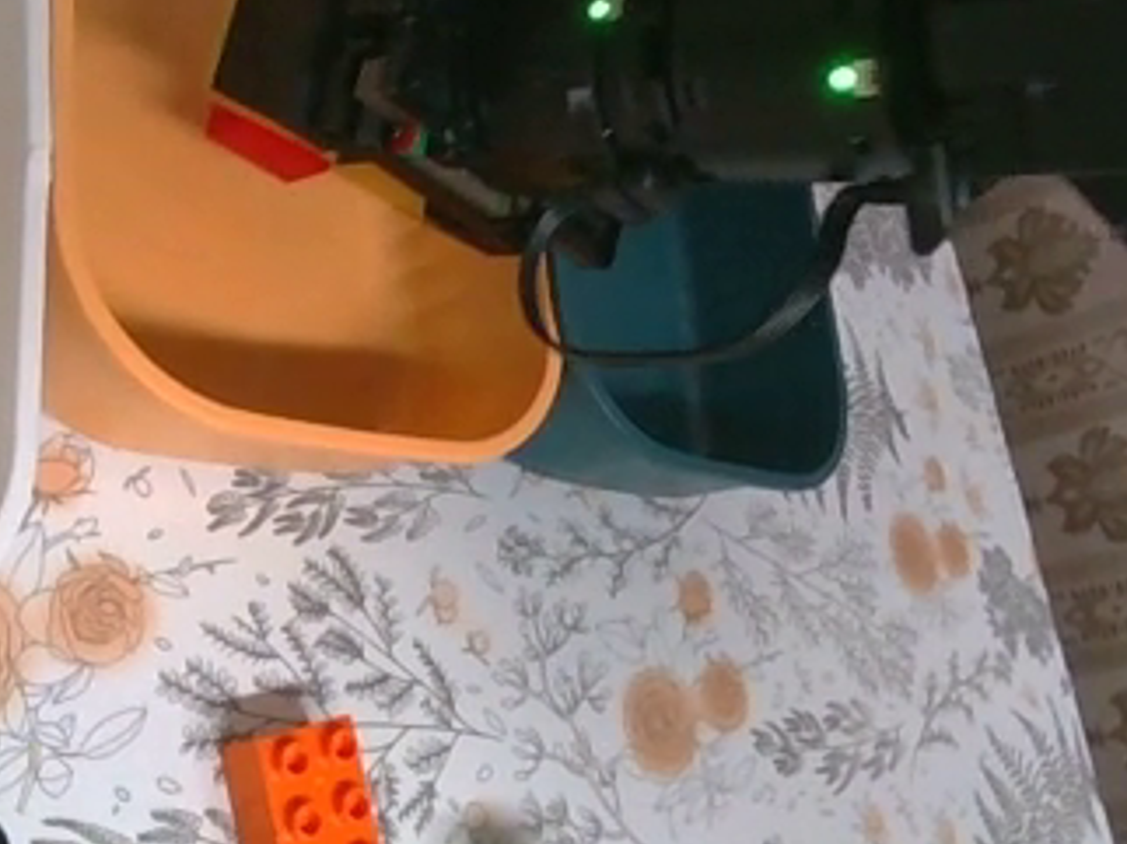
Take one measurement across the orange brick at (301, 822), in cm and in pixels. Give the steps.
Real size: about 3.6 cm
Opposite edges: (239, 837), (372, 807)
Size in pixels = sqrt((372 - 239)^2 + (837 - 807)^2) = 136 px
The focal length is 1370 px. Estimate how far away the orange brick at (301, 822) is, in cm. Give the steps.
Depth = focal length * real size / size in pixels = 1370 * 3.6 / 136 = 36.3 cm
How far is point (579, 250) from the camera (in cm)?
36.5
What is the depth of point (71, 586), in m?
0.350
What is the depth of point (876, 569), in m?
0.630
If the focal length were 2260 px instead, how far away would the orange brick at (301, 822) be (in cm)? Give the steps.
Depth = focal length * real size / size in pixels = 2260 * 3.6 / 136 = 59.8 cm
